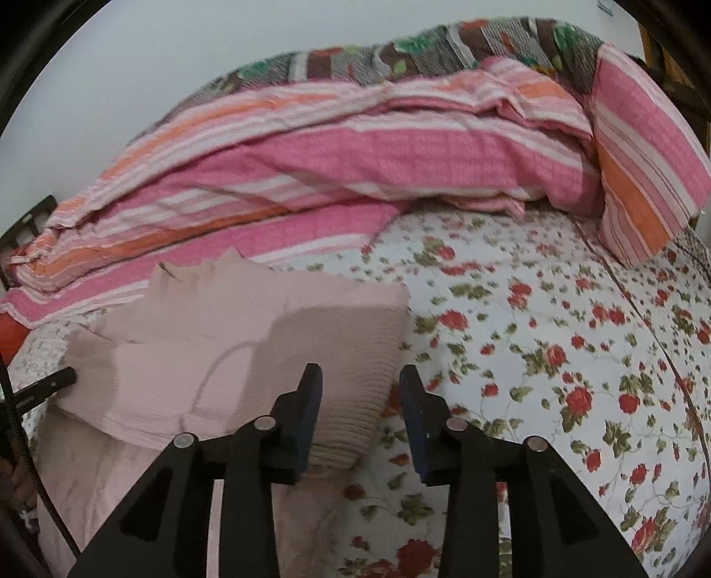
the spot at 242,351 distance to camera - 0.18 m
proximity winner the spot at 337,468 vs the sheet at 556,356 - the spot at 337,468
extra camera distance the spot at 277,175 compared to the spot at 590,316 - 0.12 m
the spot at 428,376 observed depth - 0.16 m
